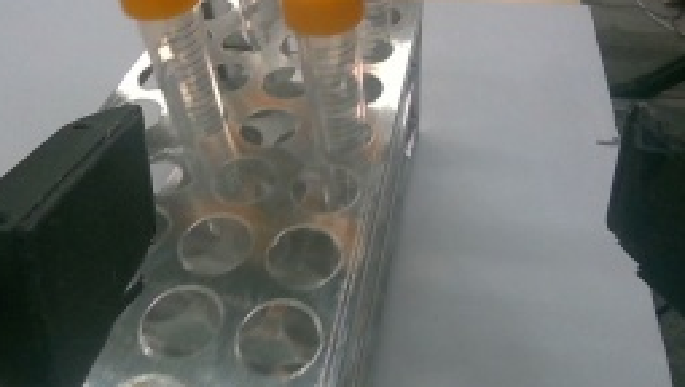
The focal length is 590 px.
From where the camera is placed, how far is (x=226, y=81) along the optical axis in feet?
0.664

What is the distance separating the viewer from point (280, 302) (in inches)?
5.49

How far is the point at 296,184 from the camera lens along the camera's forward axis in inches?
6.53

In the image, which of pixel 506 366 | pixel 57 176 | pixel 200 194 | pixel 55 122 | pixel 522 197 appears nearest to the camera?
pixel 57 176

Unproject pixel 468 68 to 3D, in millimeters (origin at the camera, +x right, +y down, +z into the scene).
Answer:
(71, -70, 322)

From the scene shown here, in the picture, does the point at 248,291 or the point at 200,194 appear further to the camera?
the point at 200,194

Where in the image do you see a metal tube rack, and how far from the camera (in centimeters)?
(291,264), 14.8 centimeters

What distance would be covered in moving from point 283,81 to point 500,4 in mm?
220

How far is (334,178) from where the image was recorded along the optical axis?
6.59 inches

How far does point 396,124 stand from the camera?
7.63 inches

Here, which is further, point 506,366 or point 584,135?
point 584,135

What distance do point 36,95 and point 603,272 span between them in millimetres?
306

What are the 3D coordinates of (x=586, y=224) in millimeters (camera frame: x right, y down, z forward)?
(102, 13, 245)

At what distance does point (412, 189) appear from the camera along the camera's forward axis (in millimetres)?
264

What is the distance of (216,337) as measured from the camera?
0.135m

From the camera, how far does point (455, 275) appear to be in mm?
232

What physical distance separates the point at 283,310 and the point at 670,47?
5.408 ft

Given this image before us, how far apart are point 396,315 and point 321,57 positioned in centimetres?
11.3
